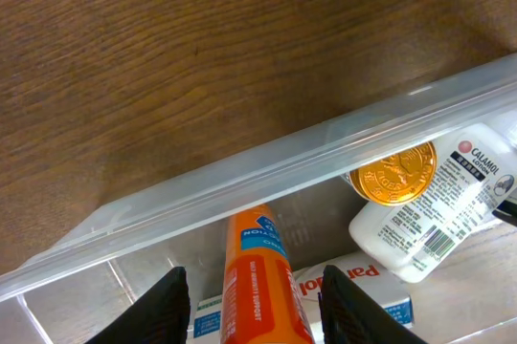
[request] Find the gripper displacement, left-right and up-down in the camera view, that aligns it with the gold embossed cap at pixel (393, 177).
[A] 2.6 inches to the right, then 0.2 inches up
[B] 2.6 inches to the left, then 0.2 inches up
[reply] A
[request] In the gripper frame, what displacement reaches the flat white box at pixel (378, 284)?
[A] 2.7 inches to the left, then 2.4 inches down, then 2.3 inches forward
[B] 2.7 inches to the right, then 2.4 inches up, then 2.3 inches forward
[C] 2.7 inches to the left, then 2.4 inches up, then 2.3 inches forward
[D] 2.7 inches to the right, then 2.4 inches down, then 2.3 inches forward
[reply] D
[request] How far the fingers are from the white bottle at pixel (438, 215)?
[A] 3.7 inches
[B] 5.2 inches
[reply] B
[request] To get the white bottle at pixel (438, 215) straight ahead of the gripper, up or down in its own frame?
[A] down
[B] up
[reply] A
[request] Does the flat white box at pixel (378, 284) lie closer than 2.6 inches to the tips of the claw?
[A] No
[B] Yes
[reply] A
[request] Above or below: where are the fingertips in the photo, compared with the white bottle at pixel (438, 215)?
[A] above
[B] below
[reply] B
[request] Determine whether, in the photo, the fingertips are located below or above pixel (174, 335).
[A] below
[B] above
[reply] B
